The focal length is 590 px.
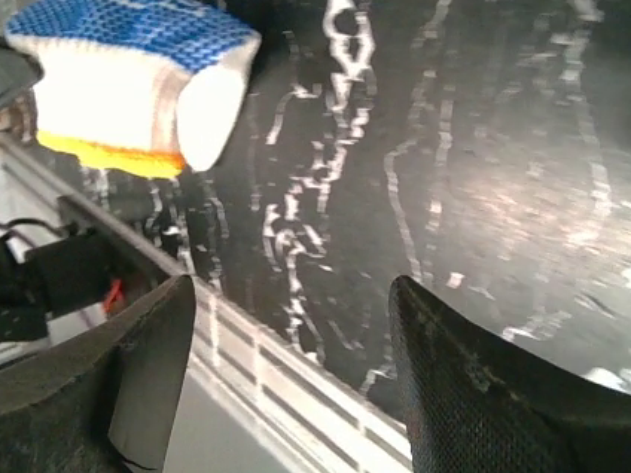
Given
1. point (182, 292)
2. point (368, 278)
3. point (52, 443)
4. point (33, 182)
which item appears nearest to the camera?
point (52, 443)

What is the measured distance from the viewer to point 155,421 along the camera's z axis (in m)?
0.113

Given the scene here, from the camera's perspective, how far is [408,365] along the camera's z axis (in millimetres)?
132

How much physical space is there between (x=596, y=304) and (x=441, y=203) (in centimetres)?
6.5

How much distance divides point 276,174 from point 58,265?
259 mm

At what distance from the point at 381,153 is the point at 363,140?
0.036 ft

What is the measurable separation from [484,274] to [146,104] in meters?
0.149

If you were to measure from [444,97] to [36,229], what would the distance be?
0.569 m

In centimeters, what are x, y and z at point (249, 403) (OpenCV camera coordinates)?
(-4.5, 11.4, 40.1)

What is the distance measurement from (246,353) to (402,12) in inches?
9.71

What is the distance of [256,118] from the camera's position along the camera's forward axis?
0.298 meters

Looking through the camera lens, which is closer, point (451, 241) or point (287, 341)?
point (451, 241)

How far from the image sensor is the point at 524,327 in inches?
8.45

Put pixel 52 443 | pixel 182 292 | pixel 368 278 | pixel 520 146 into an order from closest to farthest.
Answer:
1. pixel 52 443
2. pixel 182 292
3. pixel 520 146
4. pixel 368 278

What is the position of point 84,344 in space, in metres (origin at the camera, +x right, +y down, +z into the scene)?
(-0.039, 0.018, 0.097)

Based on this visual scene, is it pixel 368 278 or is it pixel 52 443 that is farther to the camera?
pixel 368 278

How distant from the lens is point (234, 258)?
357 mm

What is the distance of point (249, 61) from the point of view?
0.269 metres

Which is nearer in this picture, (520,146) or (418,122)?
(520,146)

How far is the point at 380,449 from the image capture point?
30.5cm

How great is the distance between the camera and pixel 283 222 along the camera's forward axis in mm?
308

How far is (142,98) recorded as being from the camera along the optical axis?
0.766 ft

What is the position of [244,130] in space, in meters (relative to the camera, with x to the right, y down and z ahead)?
(-0.038, -0.057, 0.308)
